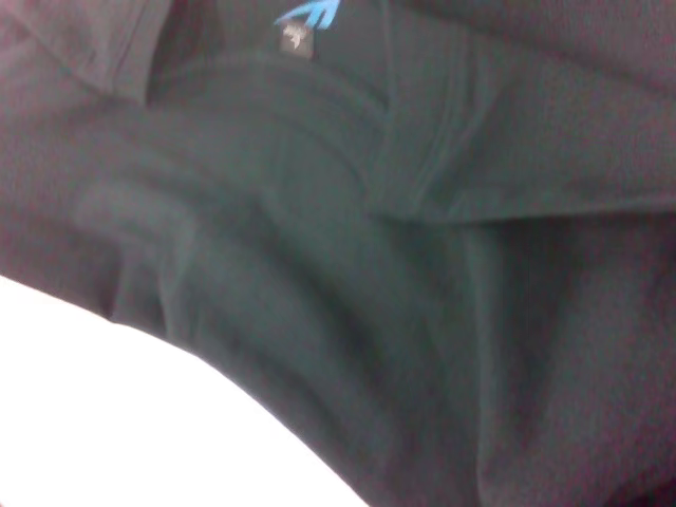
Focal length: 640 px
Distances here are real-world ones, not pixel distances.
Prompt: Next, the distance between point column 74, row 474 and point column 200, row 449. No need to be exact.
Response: 0.10 metres

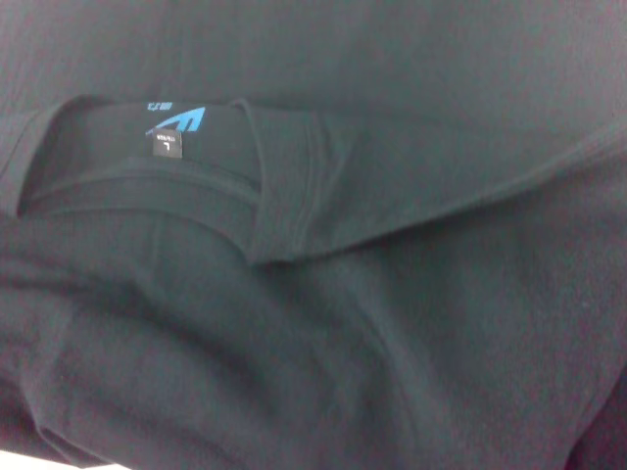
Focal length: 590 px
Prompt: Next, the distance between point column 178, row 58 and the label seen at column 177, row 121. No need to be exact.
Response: 0.04 metres

